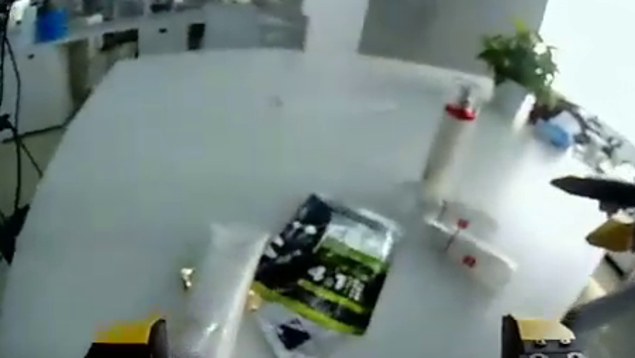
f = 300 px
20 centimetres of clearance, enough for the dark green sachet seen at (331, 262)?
Yes.
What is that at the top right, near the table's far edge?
A leafy green potted plant
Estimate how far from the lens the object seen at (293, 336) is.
~21.5 centimetres.
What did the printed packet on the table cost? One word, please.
Unknown
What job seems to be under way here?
A gripper seems to be handling or sorting packaged items on a table, though the exact task isn't clear.
